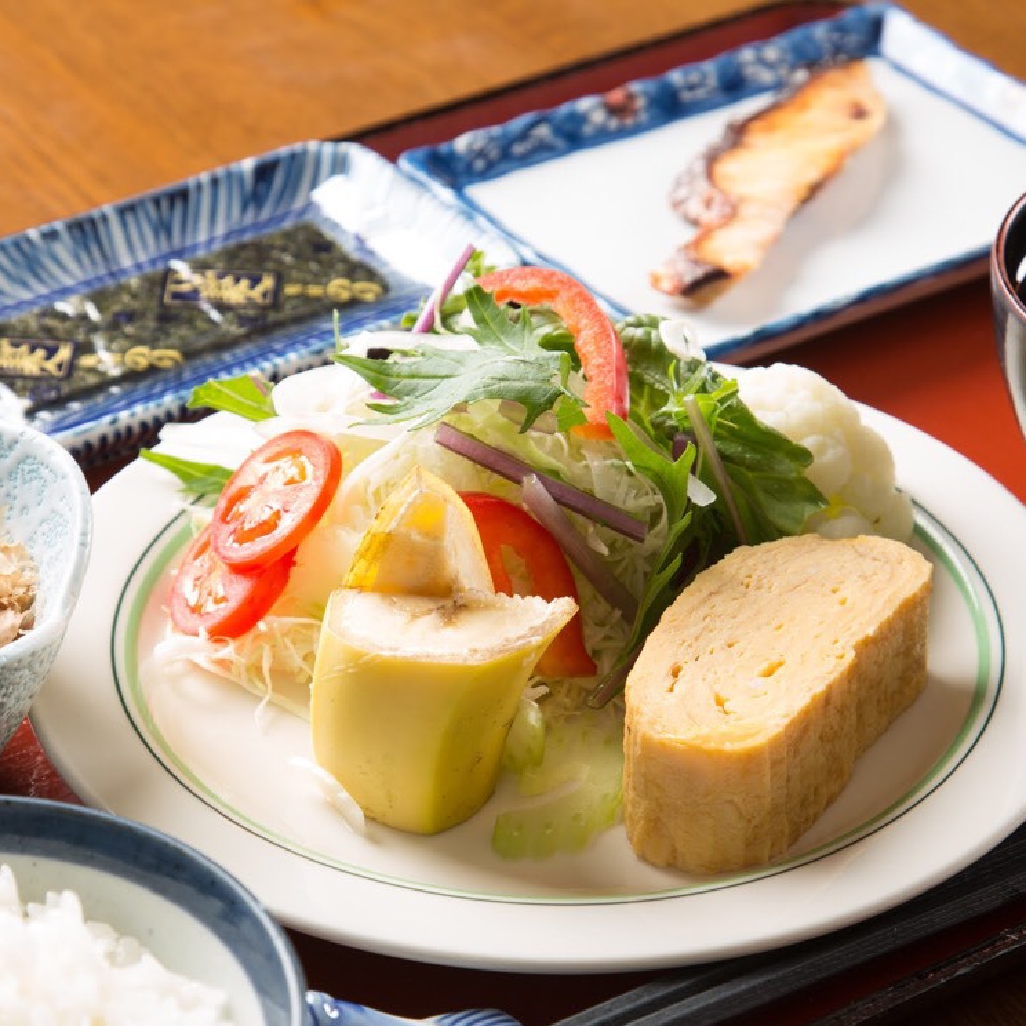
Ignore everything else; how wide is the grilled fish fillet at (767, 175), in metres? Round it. around 0.03 m
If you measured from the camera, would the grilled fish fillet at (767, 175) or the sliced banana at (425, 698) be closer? the sliced banana
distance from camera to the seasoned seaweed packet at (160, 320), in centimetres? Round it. around 68 cm
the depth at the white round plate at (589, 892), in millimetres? around 497 mm
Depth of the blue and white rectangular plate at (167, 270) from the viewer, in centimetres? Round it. around 70 cm
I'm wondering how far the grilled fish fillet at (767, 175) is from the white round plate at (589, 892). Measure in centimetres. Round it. around 29 cm
